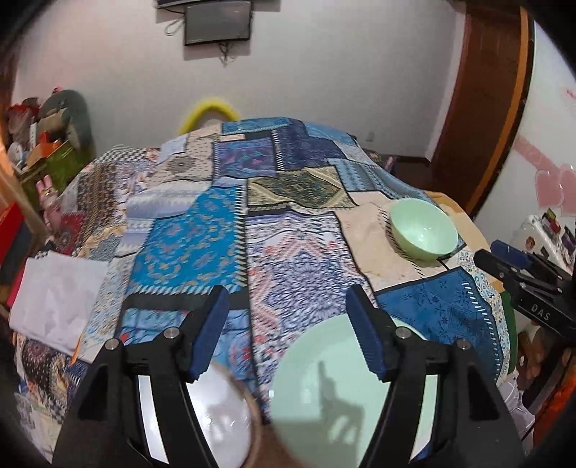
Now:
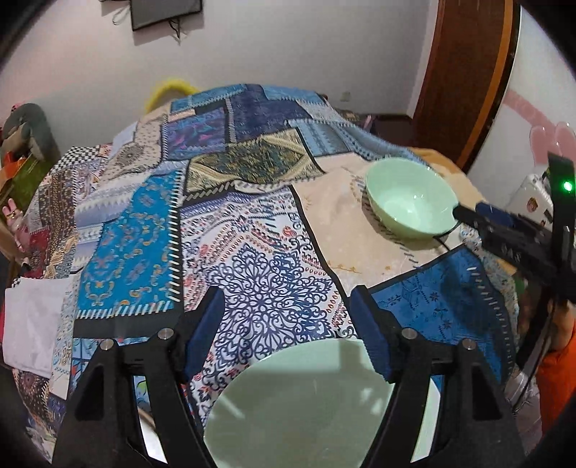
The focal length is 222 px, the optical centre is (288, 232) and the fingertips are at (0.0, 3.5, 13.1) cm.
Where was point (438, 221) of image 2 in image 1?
[441, 247]
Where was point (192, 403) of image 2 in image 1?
[252, 365]
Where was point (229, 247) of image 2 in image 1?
[290, 249]
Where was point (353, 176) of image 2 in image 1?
[379, 210]
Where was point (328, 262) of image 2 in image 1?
[361, 268]
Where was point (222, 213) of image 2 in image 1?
[283, 225]
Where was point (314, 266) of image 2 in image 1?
[351, 269]
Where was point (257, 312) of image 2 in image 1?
[314, 294]
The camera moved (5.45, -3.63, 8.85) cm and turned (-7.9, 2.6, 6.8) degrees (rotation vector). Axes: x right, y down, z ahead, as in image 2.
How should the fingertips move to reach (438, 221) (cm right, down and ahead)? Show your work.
Same point in image 1: (441, 247)
Lens distortion: too large to triangulate
Depth: about 26.0 cm
Right of the camera: about 21.1 cm
Down from the camera: about -1.6 cm
Offset = (right, down, depth) - fingertips = (21.1, -1.6, 26.0) - (0.0, 3.5, 13.1) = (21.1, -5.1, 12.9) cm
Is that point where the fingertips would close? no
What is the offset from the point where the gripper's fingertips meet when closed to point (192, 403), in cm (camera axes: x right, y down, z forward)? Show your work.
Same point in image 1: (252, 365)
Lens distortion: too large to triangulate
Depth: about 14.6 cm
Right of the camera: about -9.0 cm
Down from the camera: about 15.9 cm
Offset = (right, down, depth) - fingertips = (-9.0, 15.9, 14.6) - (0.0, 3.5, 13.1) = (-9.0, 12.4, 1.5) cm
Is that point where the fingertips would close? no
